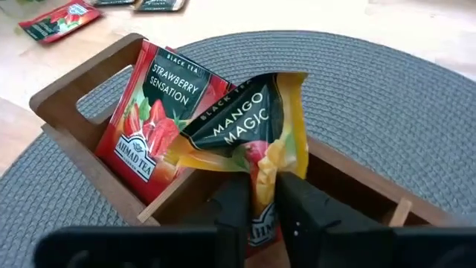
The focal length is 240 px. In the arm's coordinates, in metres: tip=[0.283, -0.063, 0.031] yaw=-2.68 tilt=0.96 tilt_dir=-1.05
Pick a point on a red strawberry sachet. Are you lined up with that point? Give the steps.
Red strawberry sachet: at (152, 112)
Going straight down, the gripper lands at: (262, 176)
Error right in the image ≈ -0.054 m
Error up in the image ≈ 0.033 m
Image right, in the arm's axes = (cos(yaw), sin(yaw)) = (cos(-2.68), sin(-2.68)) = (-0.895, -0.445)
Image up, in the arm's axes = (-sin(yaw), cos(yaw)) = (0.445, -0.895)
Move = error right · image right + error up · image up = -0.054 · (-0.895, -0.445) + 0.033 · (0.445, -0.895) = (0.063, -0.006) m
New position = tip + move = (0.283, -0.063) + (0.063, -0.006) = (0.346, -0.069) m
Length of the move = √(0.063² + (-0.006)²) = 0.063 m
Lined up (within 0.02 m)? 0.063 ≥ 0.02, so no
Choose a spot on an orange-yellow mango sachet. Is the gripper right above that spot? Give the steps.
Orange-yellow mango sachet: at (256, 130)
Going straight down, the gripper lands at: (262, 176)
Error right in the image ≈ -0.002 m
Error up in the image ≈ 0.007 m
Image right, in the arm's axes = (cos(yaw), sin(yaw)) = (cos(-2.68), sin(-2.68)) = (-0.895, -0.445)
Image up, in the arm's axes = (-sin(yaw), cos(yaw)) = (0.445, -0.895)
Move = error right · image right + error up · image up = -0.002 · (-0.895, -0.445) + 0.007 · (0.445, -0.895) = (0.005, -0.005) m
New position = tip + move = (0.283, -0.063) + (0.005, -0.005) = (0.288, -0.068) m
Length of the move = √(0.005² + (-0.005)²) = 0.007 m
Lined up (within 0.02 m)? 0.007 < 0.02, so yes
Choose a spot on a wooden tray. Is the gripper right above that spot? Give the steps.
Wooden tray: at (78, 94)
Going straight down, the gripper lands at: (262, 176)
Error right in the image ≈ -0.094 m
Error up in the image ≈ 0.041 m
Image right, in the arm's axes = (cos(yaw), sin(yaw)) = (cos(-2.68), sin(-2.68)) = (-0.895, -0.445)
Image up, in the arm's axes = (-sin(yaw), cos(yaw)) = (0.445, -0.895)
Move = error right · image right + error up · image up = -0.094 · (-0.895, -0.445) + 0.041 · (0.445, -0.895) = (0.102, 0.005) m
New position = tip + move = (0.283, -0.063) + (0.102, 0.005) = (0.385, -0.058) m
Length of the move = √(0.102² + 0.005²) = 0.102 m
Lined up (within 0.02 m)? 0.102 ≥ 0.02, so no
